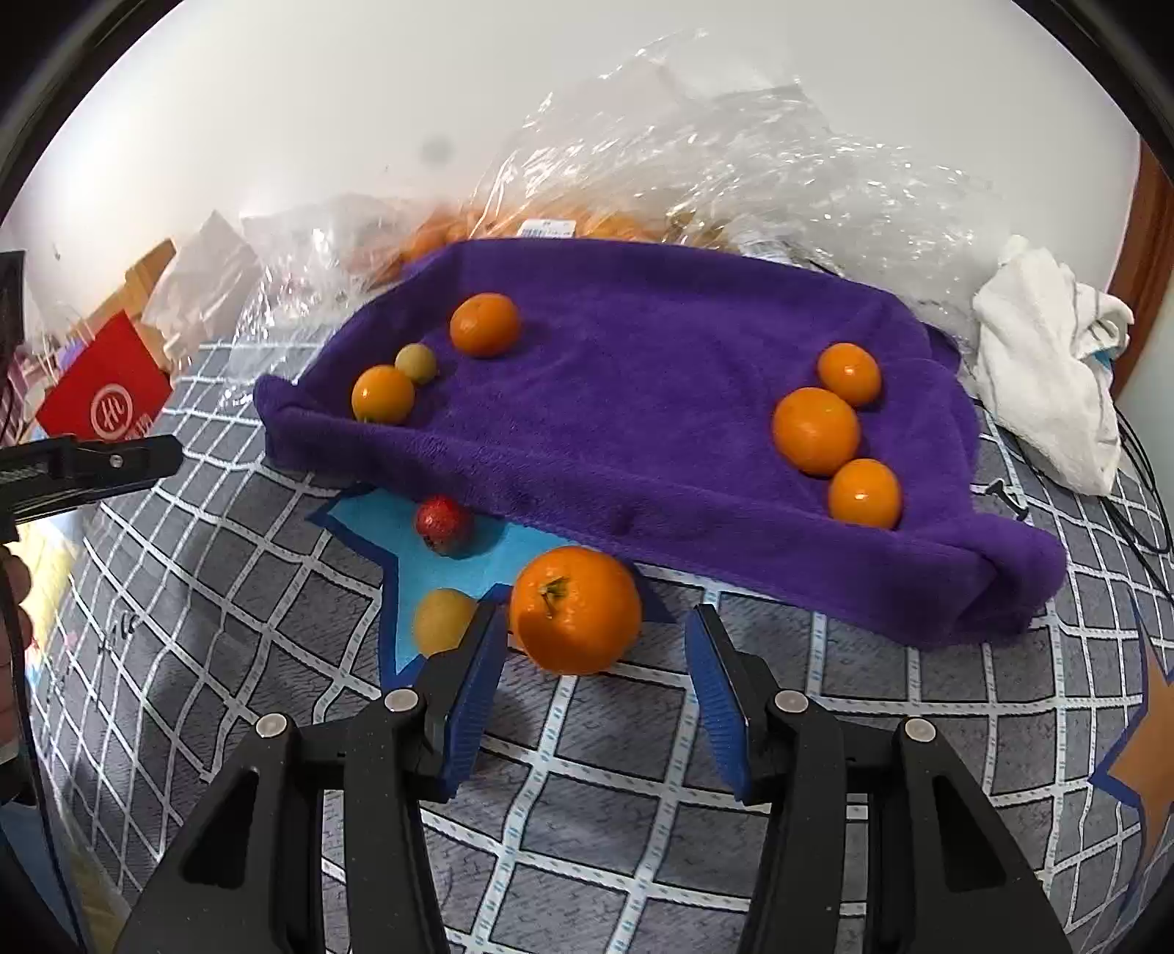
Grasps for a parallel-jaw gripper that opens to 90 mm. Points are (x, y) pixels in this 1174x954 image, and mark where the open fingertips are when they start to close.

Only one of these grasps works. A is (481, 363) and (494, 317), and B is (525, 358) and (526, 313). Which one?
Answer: A

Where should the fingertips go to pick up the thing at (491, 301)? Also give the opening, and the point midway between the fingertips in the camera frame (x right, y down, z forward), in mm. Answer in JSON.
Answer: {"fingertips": [[446, 357], [528, 321]], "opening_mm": 54, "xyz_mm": [-64, -96, 251]}

